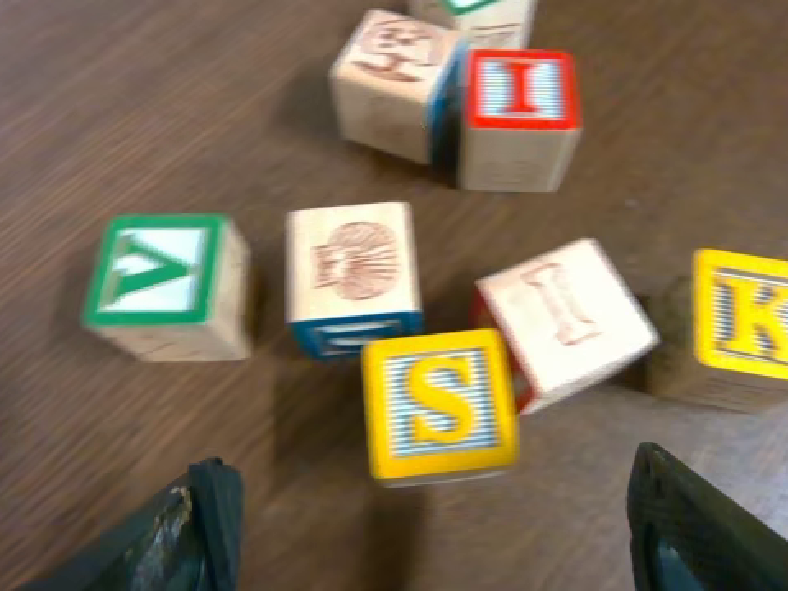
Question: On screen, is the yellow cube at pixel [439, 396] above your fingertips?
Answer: Yes

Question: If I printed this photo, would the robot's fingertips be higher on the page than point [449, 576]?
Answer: Yes

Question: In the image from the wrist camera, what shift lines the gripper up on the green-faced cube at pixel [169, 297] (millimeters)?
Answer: 58mm left, 16mm up

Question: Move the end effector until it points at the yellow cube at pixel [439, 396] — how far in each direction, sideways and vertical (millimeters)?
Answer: 6mm right, 2mm up

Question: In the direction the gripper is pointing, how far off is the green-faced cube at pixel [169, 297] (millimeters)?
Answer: Approximately 43mm

